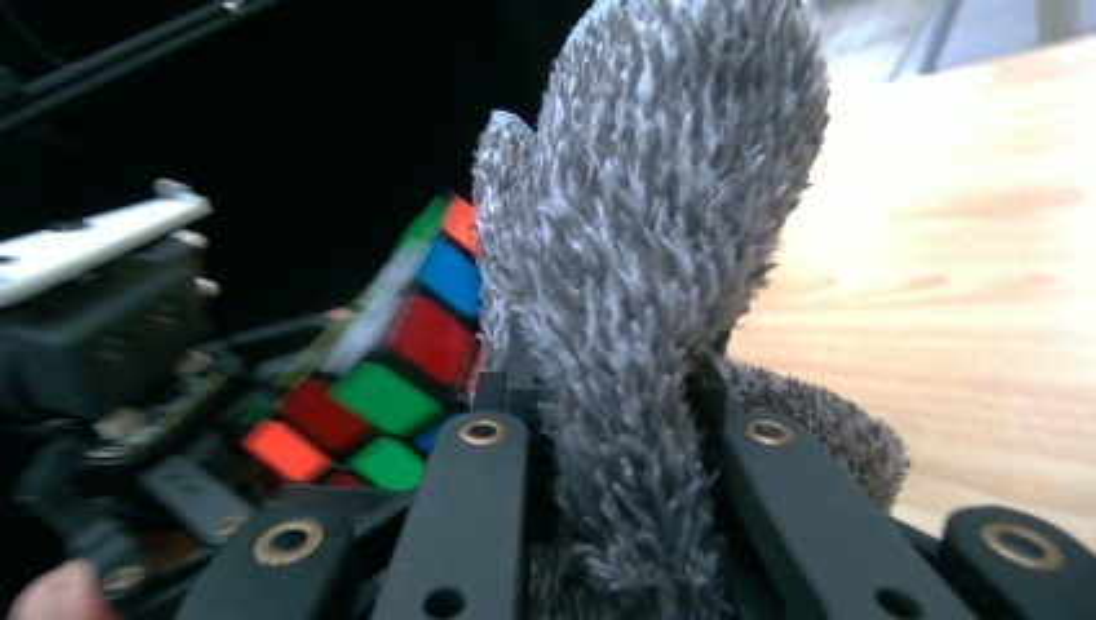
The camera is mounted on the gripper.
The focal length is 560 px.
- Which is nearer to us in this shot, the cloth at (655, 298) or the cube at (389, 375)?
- That's the cloth.
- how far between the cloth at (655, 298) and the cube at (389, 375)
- Best guess: 0.058 metres.
